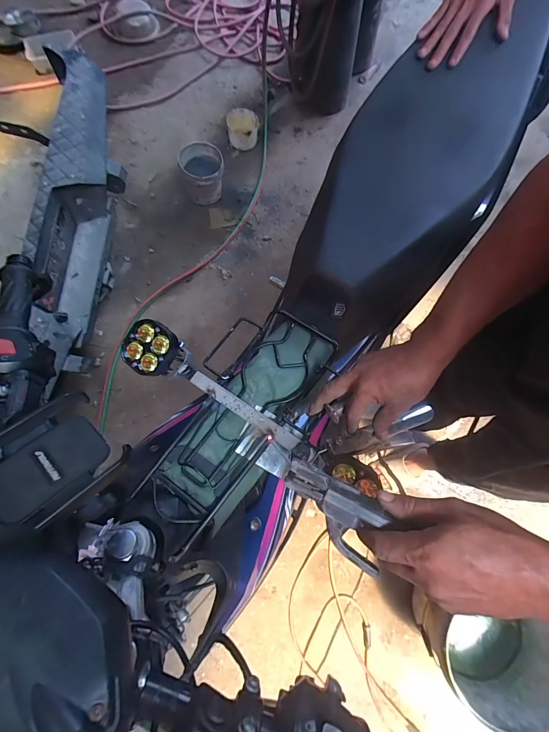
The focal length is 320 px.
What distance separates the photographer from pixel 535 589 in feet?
0.75

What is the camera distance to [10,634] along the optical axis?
7.55 inches

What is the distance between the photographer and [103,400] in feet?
4.32

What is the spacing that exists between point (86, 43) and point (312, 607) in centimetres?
274.0

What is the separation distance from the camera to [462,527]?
10.00 inches

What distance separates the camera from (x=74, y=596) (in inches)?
8.32

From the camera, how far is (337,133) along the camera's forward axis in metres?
1.70

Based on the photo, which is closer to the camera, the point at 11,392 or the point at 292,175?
the point at 11,392

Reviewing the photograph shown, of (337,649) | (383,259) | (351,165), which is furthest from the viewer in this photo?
(337,649)

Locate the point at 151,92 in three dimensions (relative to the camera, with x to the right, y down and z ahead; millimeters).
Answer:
(-629, -1403, 1636)

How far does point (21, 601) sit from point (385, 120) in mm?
719

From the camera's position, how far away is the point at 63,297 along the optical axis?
130.5 centimetres

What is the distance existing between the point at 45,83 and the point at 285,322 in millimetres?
2074

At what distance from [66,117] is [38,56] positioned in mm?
780

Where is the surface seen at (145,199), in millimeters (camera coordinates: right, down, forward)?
(-627, -805, 1546)

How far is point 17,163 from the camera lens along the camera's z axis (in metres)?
1.52

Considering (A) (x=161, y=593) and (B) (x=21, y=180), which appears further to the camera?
(B) (x=21, y=180)

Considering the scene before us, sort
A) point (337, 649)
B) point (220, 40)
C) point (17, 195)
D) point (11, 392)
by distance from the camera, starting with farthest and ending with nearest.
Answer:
point (220, 40) → point (17, 195) → point (337, 649) → point (11, 392)

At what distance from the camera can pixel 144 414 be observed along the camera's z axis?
1295 millimetres

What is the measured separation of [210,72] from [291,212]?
93.4 cm

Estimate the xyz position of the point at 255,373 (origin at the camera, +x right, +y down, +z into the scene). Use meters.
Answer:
(-0.028, 0.011, 0.480)

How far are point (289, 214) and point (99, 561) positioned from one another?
1.58 meters

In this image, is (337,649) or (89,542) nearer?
(89,542)
